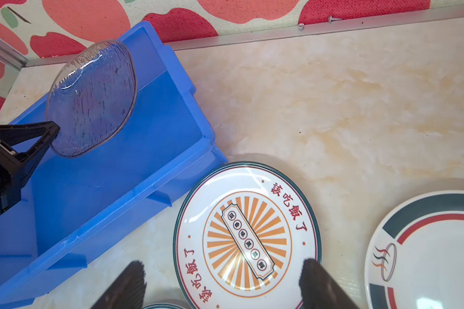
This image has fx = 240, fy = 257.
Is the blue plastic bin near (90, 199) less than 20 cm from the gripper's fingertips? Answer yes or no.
no
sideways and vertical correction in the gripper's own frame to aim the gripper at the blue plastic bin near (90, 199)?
left: 20.9 cm and down: 17.9 cm
